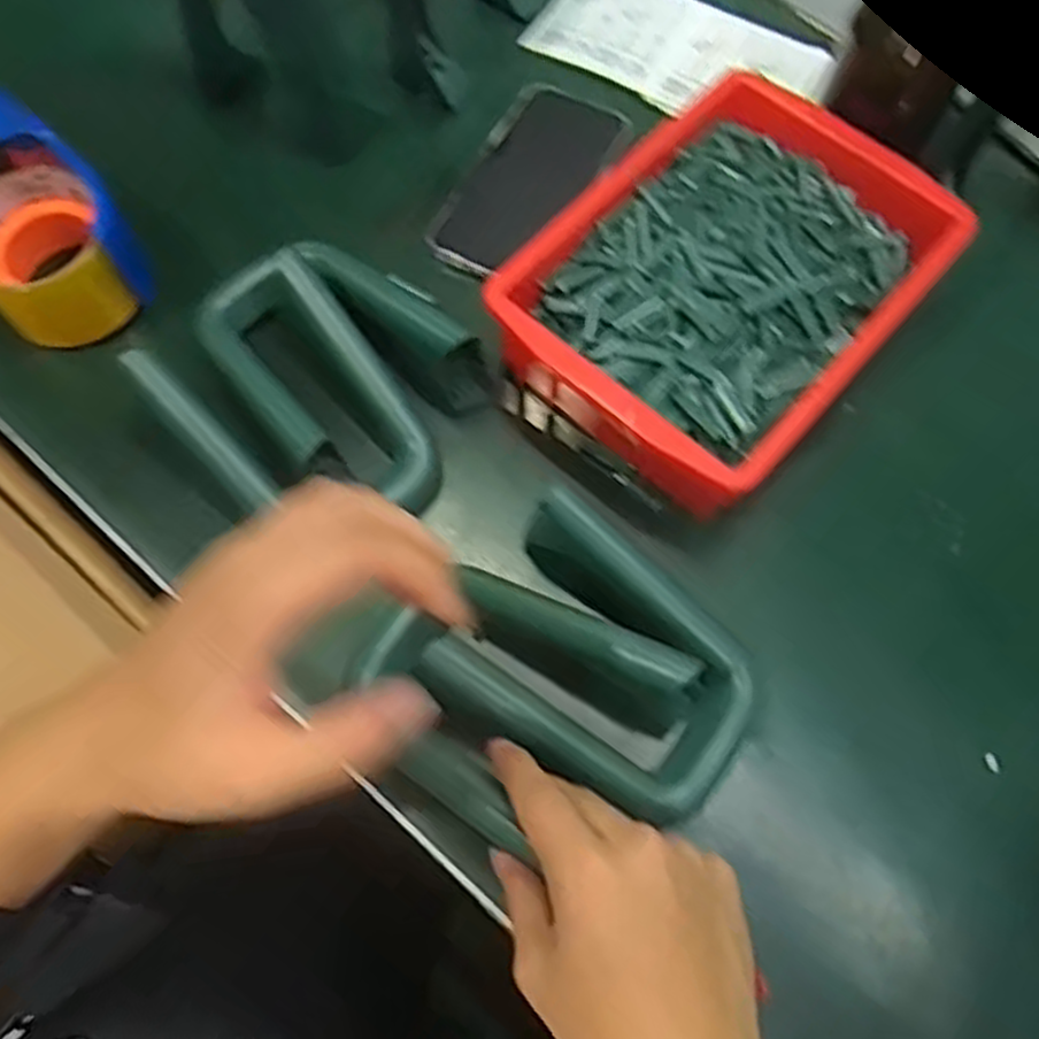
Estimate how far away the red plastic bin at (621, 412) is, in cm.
53.2
